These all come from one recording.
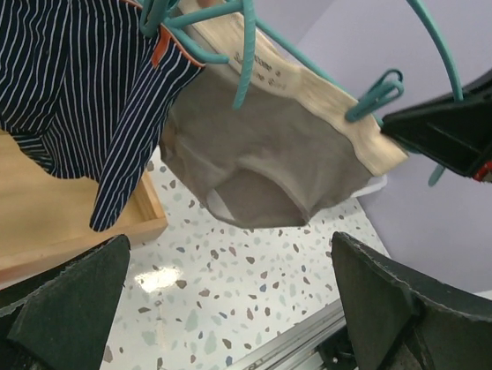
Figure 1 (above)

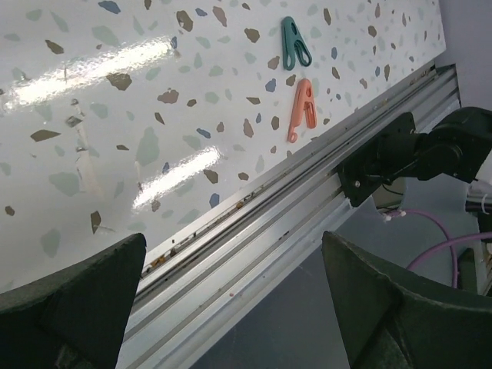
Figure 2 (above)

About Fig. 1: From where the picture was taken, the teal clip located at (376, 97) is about 29.2 cm away.
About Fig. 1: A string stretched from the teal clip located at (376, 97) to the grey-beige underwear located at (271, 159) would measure 11.9 cm.
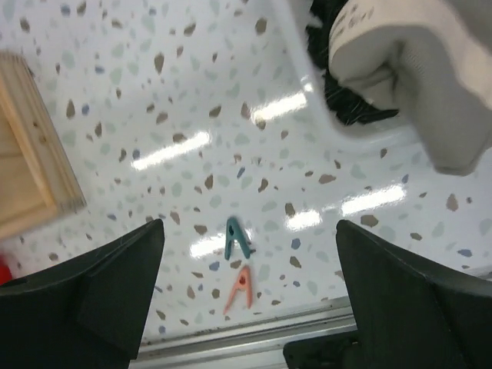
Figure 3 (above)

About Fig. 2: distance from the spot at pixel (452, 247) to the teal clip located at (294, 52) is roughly 55.1 cm
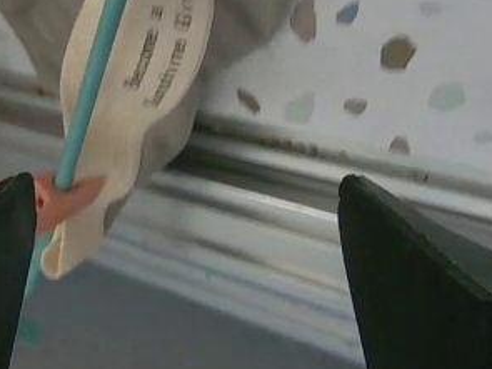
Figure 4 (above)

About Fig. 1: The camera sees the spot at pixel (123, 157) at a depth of 30.5 cm.
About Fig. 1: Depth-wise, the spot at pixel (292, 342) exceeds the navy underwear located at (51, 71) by 34.7 cm.
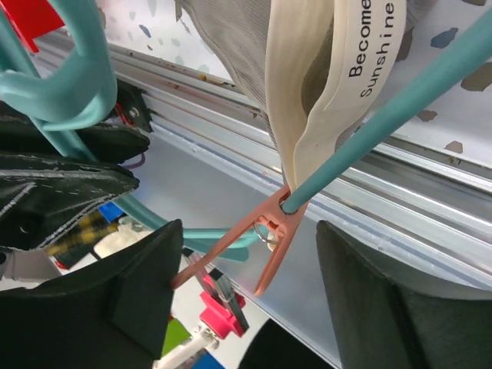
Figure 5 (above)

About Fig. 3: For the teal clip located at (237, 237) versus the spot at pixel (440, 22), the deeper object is the teal clip located at (237, 237).
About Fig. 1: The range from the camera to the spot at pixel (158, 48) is 23.8 cm.
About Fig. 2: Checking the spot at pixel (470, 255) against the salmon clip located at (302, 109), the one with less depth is the salmon clip located at (302, 109).
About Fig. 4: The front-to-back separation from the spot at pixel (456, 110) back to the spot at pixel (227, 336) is 14.4 cm.
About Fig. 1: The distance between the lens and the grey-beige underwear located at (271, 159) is 35.9 cm.
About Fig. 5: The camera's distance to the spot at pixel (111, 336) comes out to 7.2 cm.
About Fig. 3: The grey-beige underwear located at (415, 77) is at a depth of 19.3 cm.
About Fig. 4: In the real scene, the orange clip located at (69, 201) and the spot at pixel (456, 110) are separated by 15.8 cm, point to point.
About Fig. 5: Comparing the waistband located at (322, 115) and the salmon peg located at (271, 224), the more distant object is the salmon peg.
